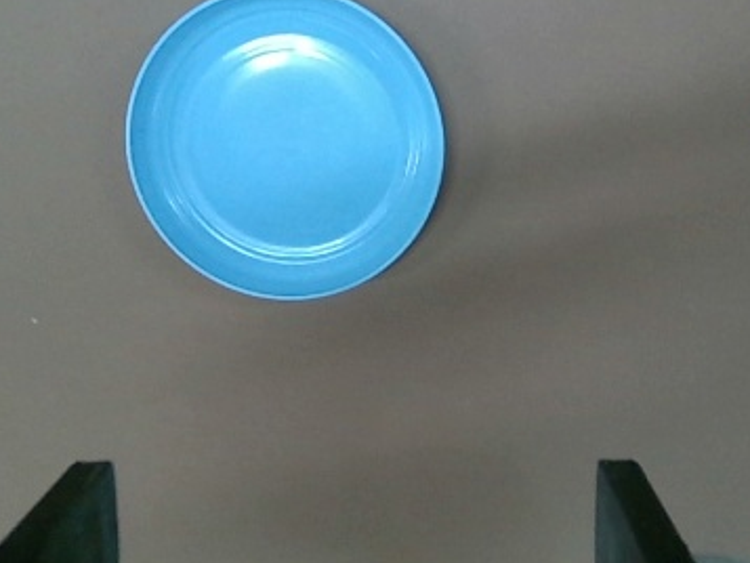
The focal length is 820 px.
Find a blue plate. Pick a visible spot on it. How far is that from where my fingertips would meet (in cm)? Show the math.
Where the fingertips would meet: pixel (358, 478), depth ≈ 16.4 cm
Blue plate: pixel (284, 114), depth ≈ 51.7 cm
Ahead = object depth − fingertip depth = 51.7 − 16.4 = 35.3 cm
Right of the fingertips ≈ -6.9 cm
Down from the fingertips ≈ -9.8 cm
Distance = √(ahead² + right² + down²) = √(35.3² + (-6.9)² + (-9.8)²) = 37.3 cm
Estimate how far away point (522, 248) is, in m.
0.536
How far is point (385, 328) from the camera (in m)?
0.549
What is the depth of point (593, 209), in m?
0.530
